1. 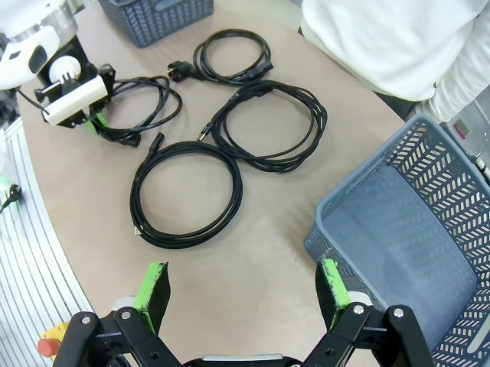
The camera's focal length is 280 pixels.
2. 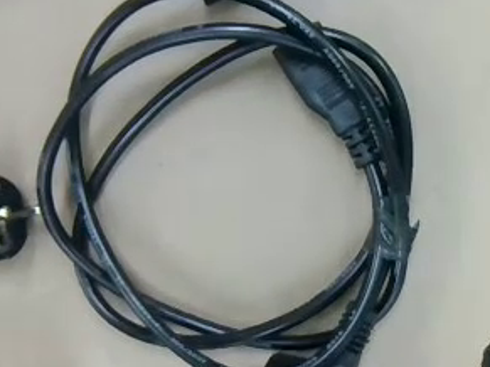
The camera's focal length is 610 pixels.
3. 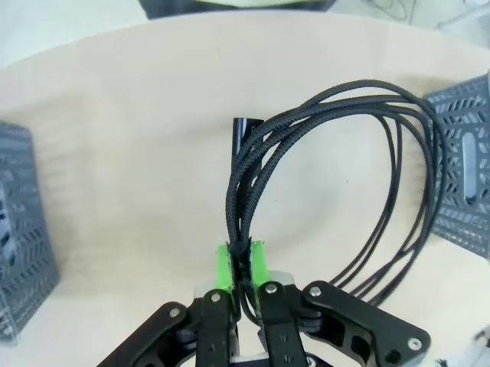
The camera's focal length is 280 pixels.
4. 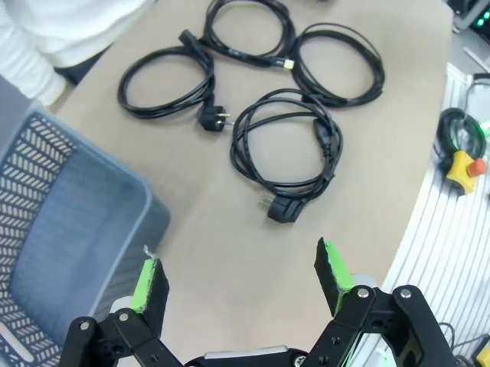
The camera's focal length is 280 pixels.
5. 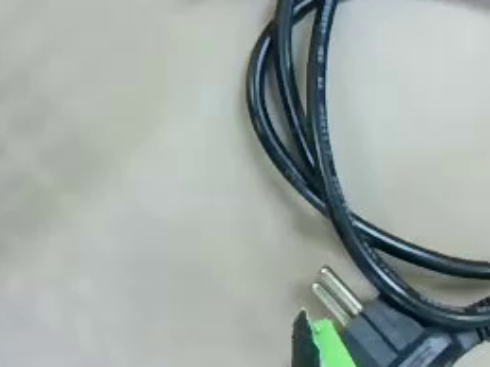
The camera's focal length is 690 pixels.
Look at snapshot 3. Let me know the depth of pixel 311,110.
127 mm
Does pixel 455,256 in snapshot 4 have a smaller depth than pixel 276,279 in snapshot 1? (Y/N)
N
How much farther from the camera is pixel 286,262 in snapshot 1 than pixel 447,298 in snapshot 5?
119 mm
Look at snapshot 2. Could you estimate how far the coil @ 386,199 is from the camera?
231 mm
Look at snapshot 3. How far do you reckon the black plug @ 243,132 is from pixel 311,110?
35 mm
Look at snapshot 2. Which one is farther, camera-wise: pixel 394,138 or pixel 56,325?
pixel 56,325
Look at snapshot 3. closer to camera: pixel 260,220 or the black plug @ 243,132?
the black plug @ 243,132
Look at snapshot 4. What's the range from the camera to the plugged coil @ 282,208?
346 mm
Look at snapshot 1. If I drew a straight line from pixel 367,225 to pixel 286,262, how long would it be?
132 mm
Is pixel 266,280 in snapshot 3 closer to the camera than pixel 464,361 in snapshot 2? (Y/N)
Y
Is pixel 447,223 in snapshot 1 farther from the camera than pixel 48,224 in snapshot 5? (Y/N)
Y
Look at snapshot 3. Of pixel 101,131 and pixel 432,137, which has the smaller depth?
pixel 101,131
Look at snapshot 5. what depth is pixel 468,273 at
237 mm
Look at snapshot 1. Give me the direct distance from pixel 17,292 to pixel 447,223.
894 mm
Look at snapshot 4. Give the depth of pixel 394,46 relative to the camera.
454 mm
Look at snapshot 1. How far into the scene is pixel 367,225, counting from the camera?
376 mm
